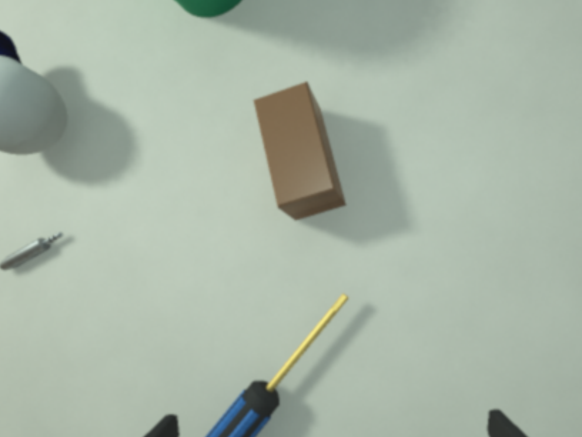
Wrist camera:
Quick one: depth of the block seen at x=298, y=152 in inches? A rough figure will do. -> 8 inches
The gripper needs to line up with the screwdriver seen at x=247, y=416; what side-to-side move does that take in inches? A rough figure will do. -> Left: 2 inches
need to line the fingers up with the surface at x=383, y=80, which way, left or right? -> Right
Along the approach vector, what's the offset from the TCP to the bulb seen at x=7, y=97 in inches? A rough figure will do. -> 6 inches
